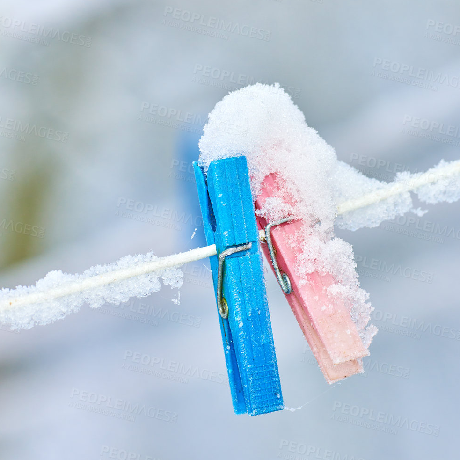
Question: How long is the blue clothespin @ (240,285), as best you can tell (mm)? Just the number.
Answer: 71

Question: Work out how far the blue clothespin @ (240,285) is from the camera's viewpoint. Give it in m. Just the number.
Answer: 0.143

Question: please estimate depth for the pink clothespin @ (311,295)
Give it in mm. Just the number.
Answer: 143

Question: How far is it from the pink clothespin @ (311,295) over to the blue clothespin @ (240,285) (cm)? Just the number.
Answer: 2.0

